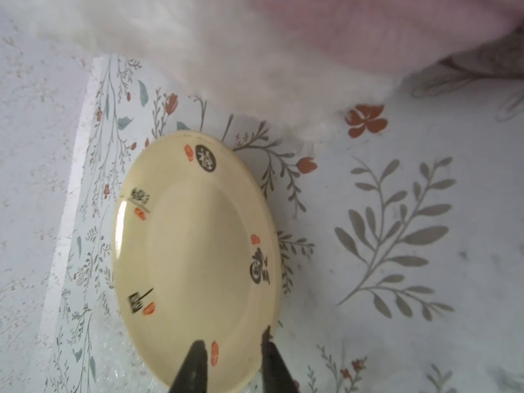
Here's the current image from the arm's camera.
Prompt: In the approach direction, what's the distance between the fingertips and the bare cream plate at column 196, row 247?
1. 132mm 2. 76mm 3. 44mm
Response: 2

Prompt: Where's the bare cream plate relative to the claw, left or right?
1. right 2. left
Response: 2

